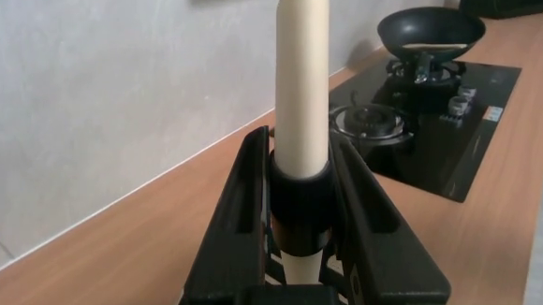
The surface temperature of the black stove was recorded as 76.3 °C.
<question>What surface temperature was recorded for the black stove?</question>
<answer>76.3 °C</answer>
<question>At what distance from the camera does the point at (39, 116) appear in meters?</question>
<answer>Approx. 0.435 metres</answer>
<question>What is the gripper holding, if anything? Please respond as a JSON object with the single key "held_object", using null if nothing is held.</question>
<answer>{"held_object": "cream-coloured cylindrical rod"}</answer>
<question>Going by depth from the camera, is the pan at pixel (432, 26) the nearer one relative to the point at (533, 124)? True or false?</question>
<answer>False</answer>
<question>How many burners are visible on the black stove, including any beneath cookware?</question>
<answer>Two burners</answer>
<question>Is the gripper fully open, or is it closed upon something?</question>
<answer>The gripper is closed upon something.</answer>
